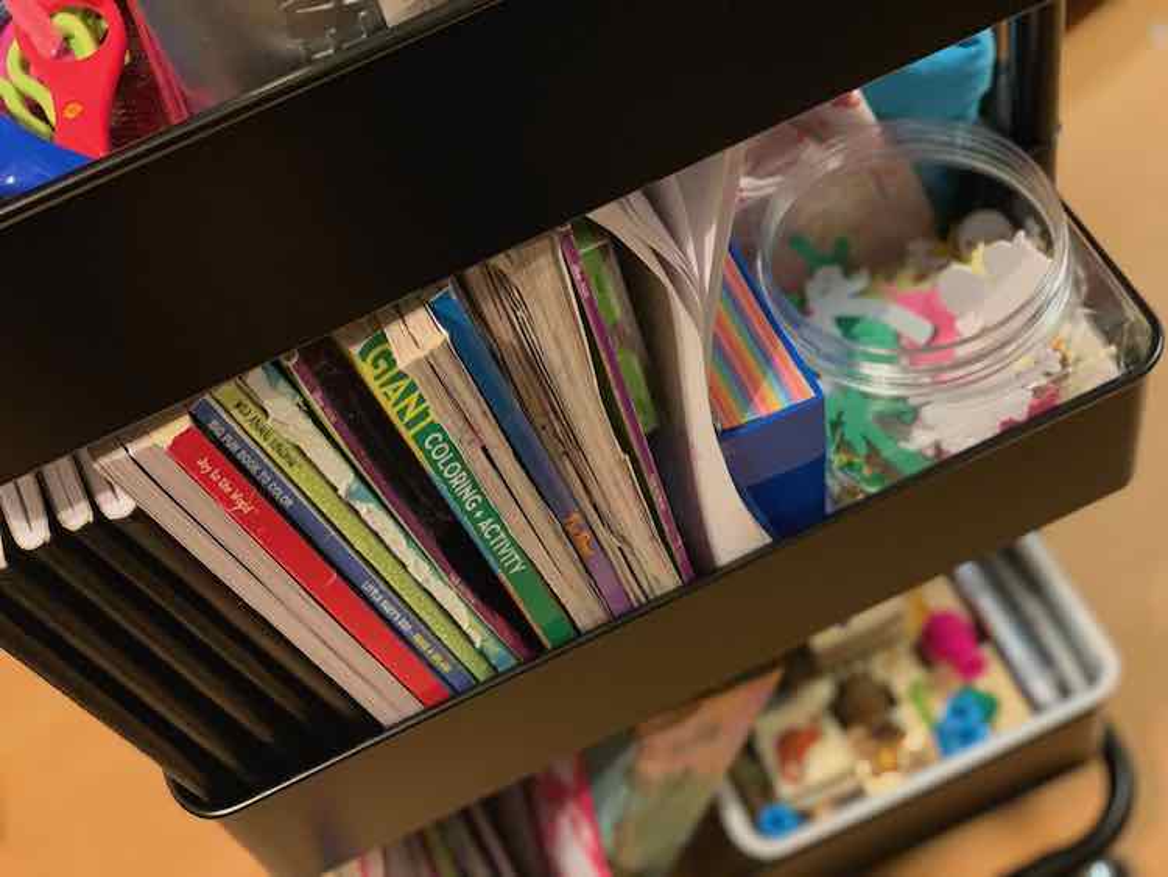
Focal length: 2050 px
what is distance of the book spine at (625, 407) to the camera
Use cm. 71.9cm.
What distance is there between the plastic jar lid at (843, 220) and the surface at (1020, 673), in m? 0.350m.
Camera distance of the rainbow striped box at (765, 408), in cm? 75.2cm.
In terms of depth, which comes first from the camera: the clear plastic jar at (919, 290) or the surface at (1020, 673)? The clear plastic jar at (919, 290).
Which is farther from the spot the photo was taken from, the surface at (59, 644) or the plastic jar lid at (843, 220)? The plastic jar lid at (843, 220).
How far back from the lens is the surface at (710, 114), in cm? 64.4cm.
